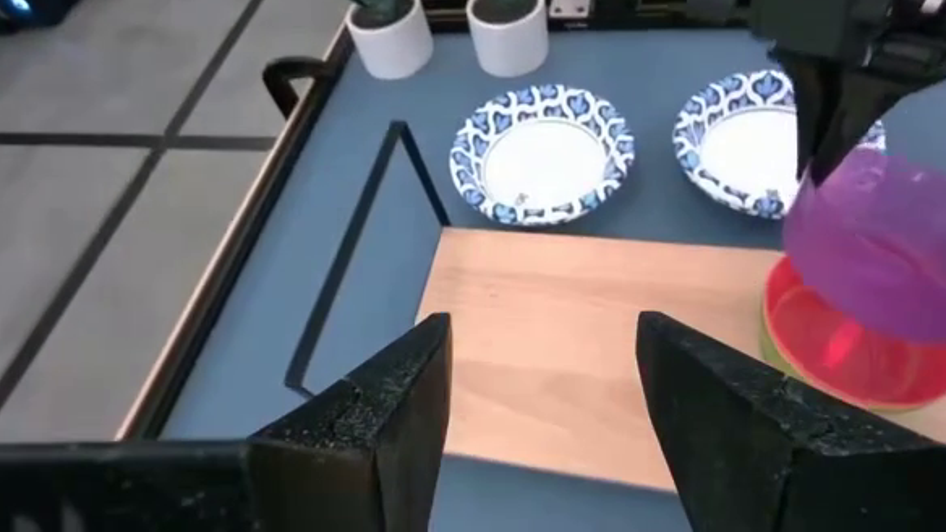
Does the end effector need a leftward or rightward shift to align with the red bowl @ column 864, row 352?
right
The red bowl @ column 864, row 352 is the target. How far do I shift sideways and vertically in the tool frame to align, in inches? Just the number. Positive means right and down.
9.2, 5.2
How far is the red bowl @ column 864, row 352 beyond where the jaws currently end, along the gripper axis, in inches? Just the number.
8.1
